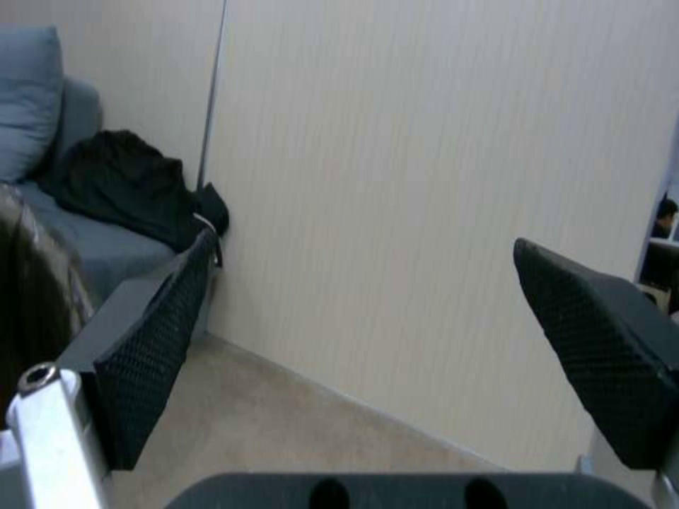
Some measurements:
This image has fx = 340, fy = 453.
point (651, 146) depth value: 0.893 metres
sensor-to-point (306, 209) distance: 1.121 metres
point (313, 63) depth: 1.072 metres
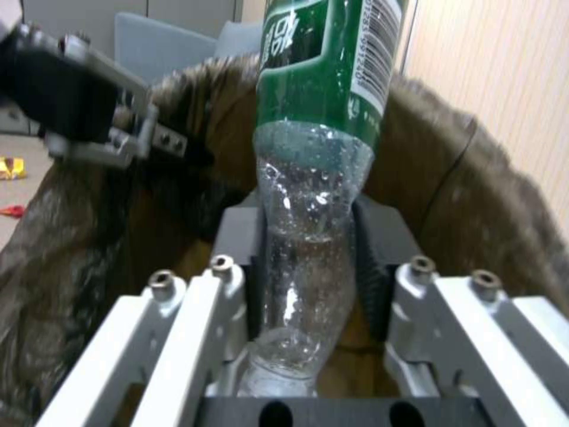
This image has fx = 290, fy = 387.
point (55, 22) depth value: 1.452 metres
sensor-to-point (467, 37) distance: 0.893 metres
point (537, 101) depth: 0.777 metres
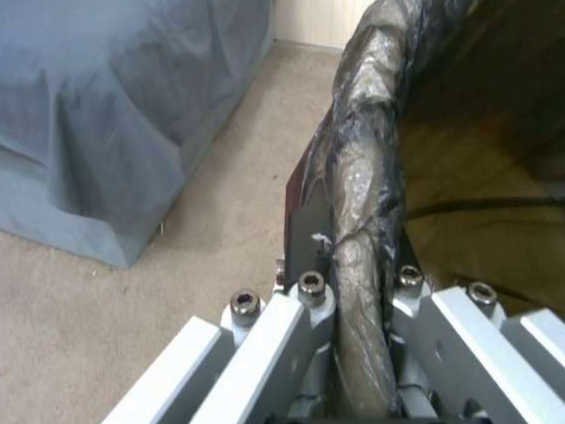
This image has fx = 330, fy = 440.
point (102, 247) depth value: 0.545 metres
sensor-to-point (132, 188) distance: 0.441 metres
point (126, 272) depth: 0.564 metres
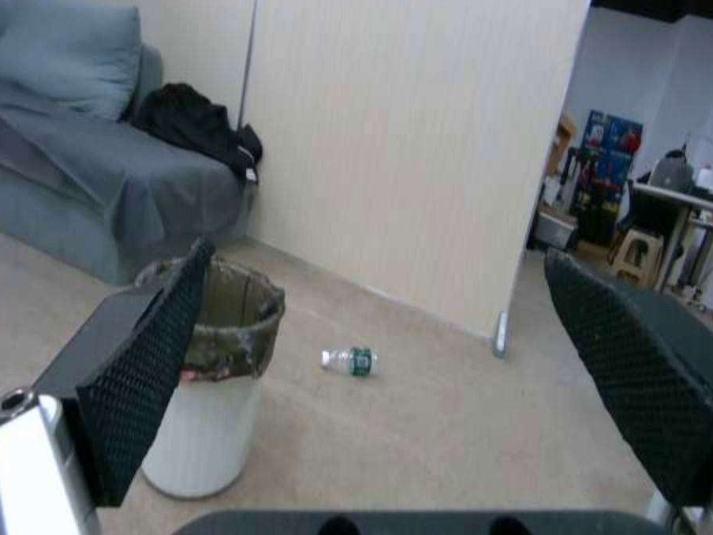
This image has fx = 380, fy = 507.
point (306, 177) depth value: 1.770 metres
sensor-to-point (207, 459) distance: 0.635 metres
point (5, 358) depth: 0.802 metres
